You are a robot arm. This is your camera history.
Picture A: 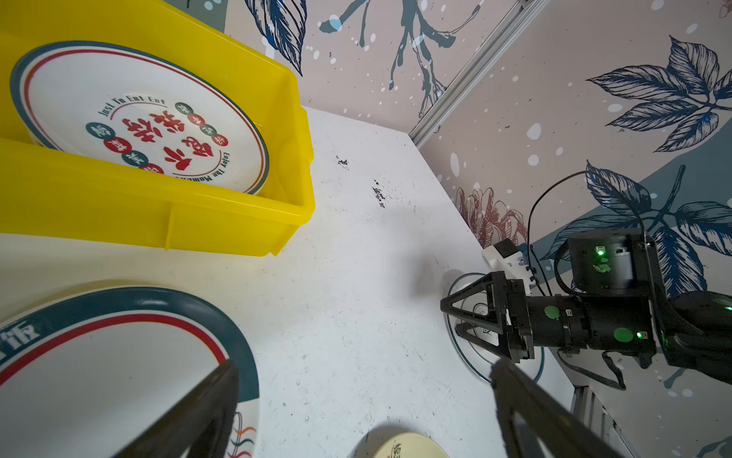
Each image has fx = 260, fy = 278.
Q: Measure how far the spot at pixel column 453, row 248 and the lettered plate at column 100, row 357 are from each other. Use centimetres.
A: 54.2
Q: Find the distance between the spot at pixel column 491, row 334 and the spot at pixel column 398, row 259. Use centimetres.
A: 18.9
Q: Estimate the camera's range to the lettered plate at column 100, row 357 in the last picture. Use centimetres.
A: 17.8
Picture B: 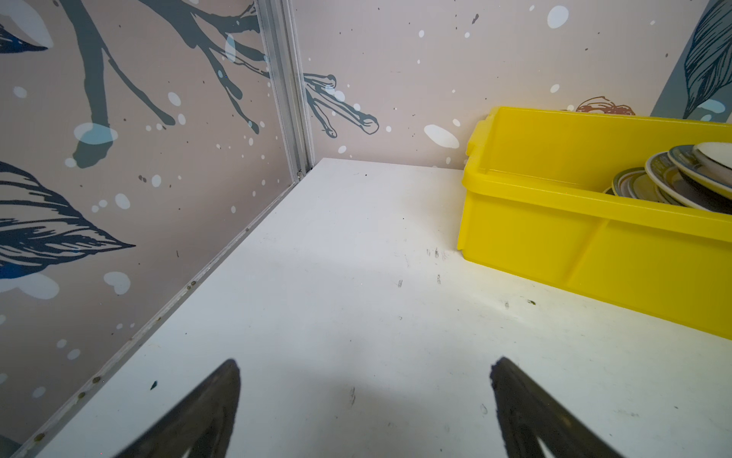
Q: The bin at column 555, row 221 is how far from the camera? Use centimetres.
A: 21.1
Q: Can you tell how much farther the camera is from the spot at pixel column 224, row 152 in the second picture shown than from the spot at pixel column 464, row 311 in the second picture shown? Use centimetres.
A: 13.2
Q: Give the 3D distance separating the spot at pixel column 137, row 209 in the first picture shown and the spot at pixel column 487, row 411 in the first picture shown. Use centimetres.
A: 46.5
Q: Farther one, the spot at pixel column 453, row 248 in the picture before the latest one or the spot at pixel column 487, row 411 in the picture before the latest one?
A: spot at pixel column 453, row 248 in the picture before the latest one
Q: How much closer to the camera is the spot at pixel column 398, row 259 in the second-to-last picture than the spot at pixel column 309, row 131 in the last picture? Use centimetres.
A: 7.4
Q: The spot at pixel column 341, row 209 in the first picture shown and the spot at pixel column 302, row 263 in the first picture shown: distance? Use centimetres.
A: 12.6
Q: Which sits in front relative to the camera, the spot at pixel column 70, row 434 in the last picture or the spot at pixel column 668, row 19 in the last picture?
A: spot at pixel column 70, row 434 in the last picture
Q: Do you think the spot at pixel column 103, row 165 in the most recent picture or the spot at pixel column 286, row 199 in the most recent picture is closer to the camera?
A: spot at pixel column 103, row 165 in the most recent picture
